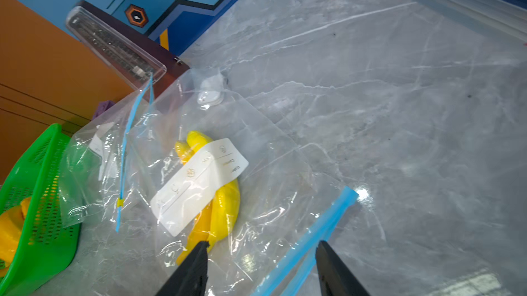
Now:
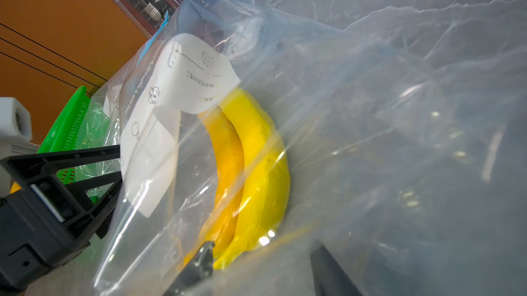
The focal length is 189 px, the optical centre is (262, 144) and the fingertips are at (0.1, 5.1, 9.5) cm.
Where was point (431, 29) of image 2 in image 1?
[309, 97]
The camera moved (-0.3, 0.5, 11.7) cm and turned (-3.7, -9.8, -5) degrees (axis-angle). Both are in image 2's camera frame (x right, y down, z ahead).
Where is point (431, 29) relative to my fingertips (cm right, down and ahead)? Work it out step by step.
Match in image 1: (309, 97)
Lens distortion: small
Without the rotation = (309, 97) rotated by (3.7, 9.8, 5) degrees = (351, 87)
Shift in x = 351 - 431 = -80 px
Pixels from centre = 351 - 262 = 89 px
Depth = (focal length * move right - pixels from centre * move ahead) / shift = (189 * (-0.3) - 89 * 11.7) / (-80) = (-56.7 - 1041.3) / (-80) = -1098 / (-80) = 13.7 cm
Right of the camera: about 12.3 cm
Down from the camera: about -7.8 cm
From the fingertips = (right, down, depth) - fingertips = (12.3, -7.8, 13.7) - (0.1, 5.1, 9.5) = (12.2, -12.9, 4.2) cm
Would closing now pinch that exact spot? no
